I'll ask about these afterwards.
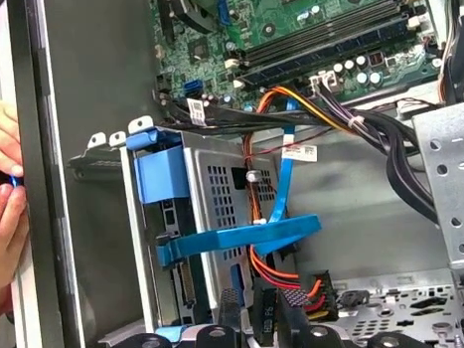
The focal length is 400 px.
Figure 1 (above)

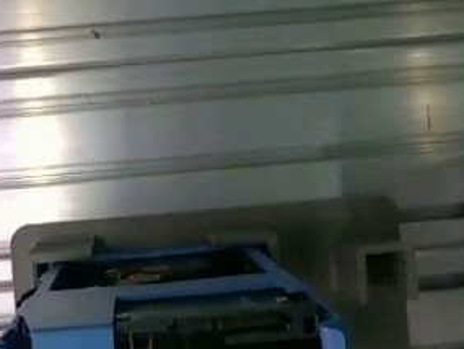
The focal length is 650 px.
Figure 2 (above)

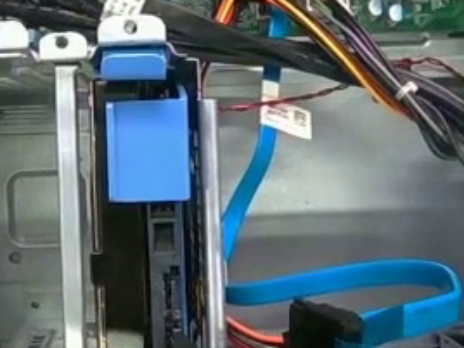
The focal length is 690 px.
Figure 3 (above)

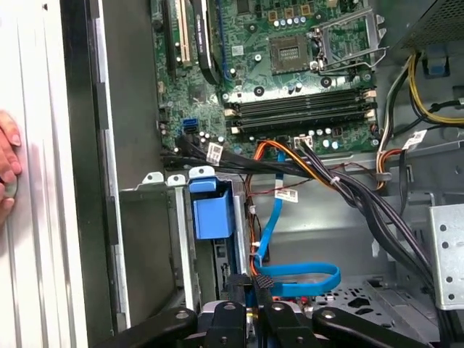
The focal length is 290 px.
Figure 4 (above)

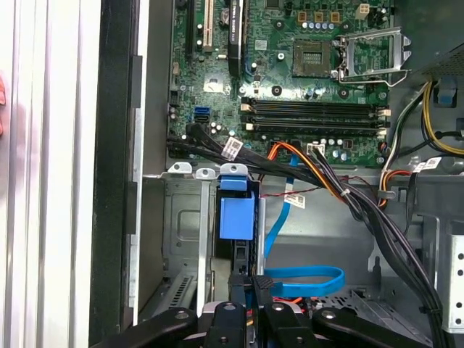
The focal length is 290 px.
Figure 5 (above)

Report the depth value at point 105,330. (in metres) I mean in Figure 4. ~0.182 metres.
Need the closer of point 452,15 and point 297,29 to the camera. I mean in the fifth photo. Point 452,15.
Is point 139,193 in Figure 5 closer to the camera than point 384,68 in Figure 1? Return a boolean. True
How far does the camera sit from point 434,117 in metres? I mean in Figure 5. ~0.331 metres.
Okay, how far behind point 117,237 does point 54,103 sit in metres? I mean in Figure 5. ~0.181 metres.
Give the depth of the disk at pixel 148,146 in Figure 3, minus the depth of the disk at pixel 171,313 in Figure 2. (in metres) -0.051 metres.
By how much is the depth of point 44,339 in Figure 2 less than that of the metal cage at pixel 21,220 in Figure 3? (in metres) 0.120 metres.
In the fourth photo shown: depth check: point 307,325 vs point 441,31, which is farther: Point 441,31.
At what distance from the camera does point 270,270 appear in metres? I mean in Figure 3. ~0.348 metres.
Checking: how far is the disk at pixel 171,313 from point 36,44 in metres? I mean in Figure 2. ~0.195 metres.
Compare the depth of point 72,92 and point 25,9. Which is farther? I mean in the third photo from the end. Point 25,9.
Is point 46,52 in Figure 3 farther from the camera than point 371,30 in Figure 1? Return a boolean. False
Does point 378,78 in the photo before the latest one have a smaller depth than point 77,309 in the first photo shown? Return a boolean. False
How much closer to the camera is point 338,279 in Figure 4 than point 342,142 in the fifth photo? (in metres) 0.130 metres.
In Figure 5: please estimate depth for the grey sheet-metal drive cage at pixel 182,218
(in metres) ~0.339 metres.
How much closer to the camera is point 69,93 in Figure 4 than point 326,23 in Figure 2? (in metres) 0.188 metres.
